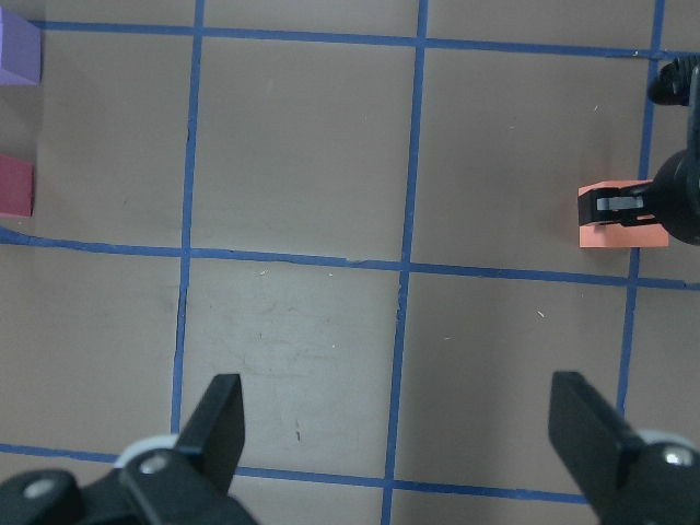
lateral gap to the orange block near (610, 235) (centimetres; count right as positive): +22.0
